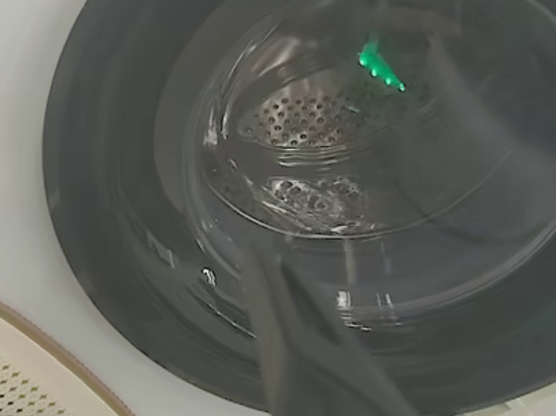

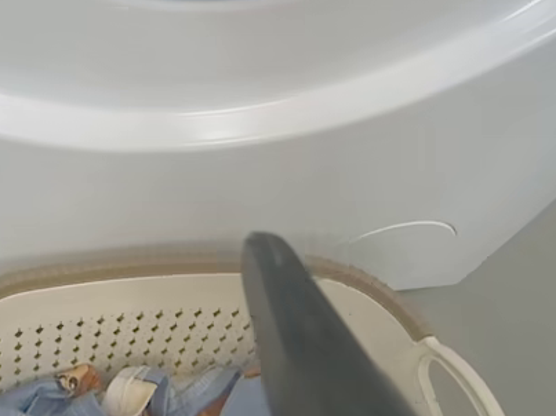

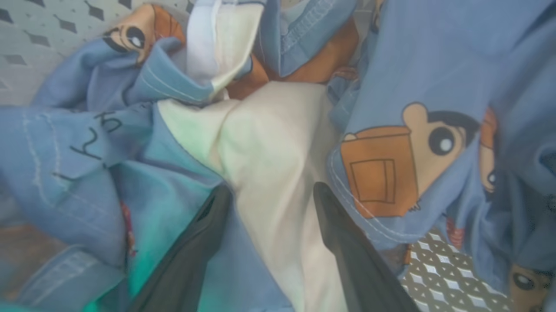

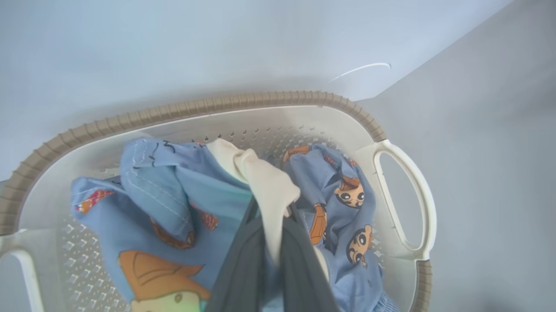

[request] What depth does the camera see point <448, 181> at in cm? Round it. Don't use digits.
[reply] forty-one centimetres
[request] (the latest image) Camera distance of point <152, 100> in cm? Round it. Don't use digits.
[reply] thirteen centimetres
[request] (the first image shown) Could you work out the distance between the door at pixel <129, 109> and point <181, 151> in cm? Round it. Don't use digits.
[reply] six centimetres
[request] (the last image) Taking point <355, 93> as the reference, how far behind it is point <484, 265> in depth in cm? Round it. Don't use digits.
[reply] thirteen centimetres
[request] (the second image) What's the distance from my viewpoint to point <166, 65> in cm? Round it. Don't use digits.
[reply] thirty centimetres
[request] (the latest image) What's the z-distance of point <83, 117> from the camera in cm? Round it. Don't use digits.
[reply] twelve centimetres
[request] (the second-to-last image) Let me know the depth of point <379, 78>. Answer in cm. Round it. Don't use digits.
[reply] nine centimetres
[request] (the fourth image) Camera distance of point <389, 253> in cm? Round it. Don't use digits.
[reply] twenty-one centimetres
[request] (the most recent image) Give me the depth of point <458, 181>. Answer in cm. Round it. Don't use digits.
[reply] forty-two centimetres
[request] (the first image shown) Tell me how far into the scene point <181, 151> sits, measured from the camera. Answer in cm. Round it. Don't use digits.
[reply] fifty-one centimetres
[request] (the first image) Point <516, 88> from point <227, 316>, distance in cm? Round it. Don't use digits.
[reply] twenty-seven centimetres
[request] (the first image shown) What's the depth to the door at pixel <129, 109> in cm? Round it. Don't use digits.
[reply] forty-six centimetres
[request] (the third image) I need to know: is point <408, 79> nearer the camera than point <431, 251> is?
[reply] yes
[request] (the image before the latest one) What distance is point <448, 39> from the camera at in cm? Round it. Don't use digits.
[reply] eight centimetres
